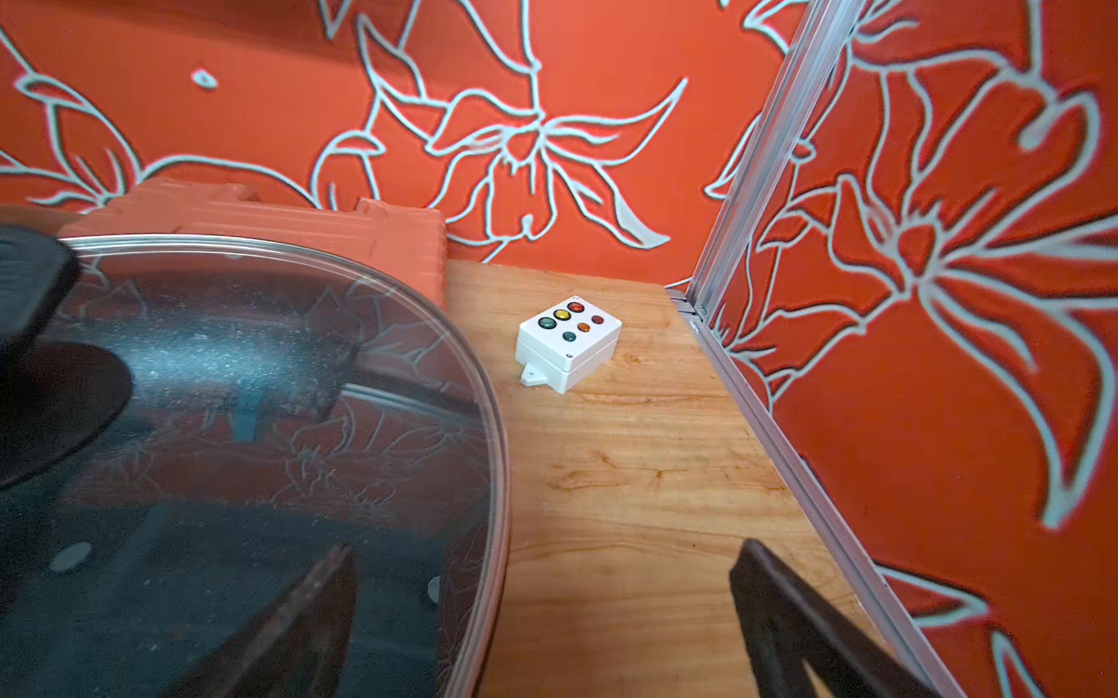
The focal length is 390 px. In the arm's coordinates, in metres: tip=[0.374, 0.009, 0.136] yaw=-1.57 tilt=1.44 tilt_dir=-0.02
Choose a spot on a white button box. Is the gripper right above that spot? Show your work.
White button box: pixel (568, 339)
Spot straight below the gripper: below the image
Error right in the image ≈ 0.030 m
Error up in the image ≈ 0.218 m
Image right, in the arm's axes = (cos(yaw), sin(yaw)) = (cos(-1.57), sin(-1.57)) = (0.001, -1.000)
Image up, in the arm's axes = (-sin(yaw), cos(yaw)) = (1.000, 0.001)
Move = error right * image right + error up * image up = 0.030 * (0.001, -1.000) + 0.218 * (1.000, 0.001) = (0.218, -0.030) m
New position = tip + move = (0.374, 0.009) + (0.218, -0.030) = (0.592, -0.021) m
Length of the move = sqrt(0.218^2 + (-0.030)^2) = 0.220 m
Lined up (within 0.02 m)? 0.220 >= 0.02, so no
